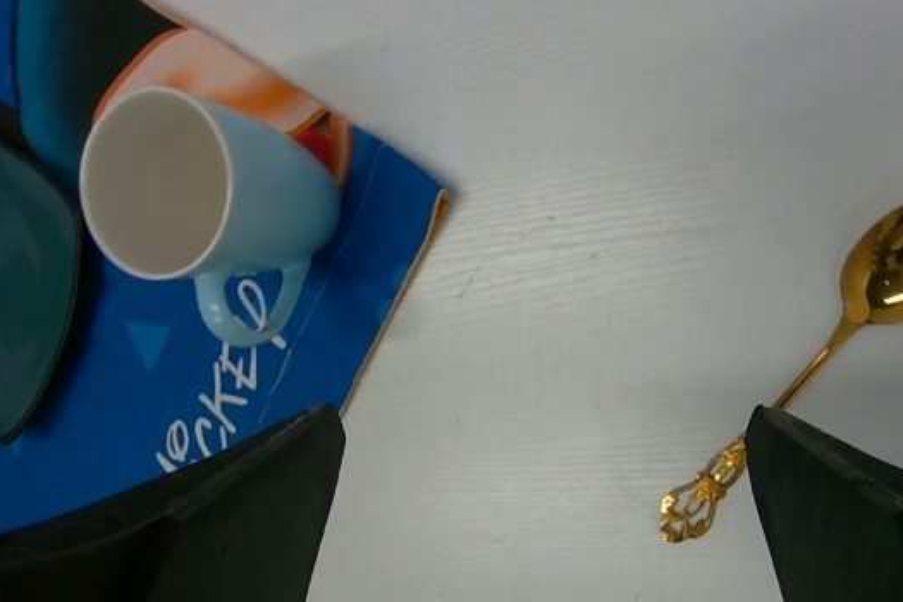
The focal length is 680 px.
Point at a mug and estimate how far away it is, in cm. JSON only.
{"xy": [198, 193], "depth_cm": 33.0}
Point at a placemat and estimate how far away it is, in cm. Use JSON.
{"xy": [150, 394], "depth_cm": 42.1}
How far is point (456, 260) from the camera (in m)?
0.361
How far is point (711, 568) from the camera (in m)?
0.335
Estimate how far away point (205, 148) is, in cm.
32.0
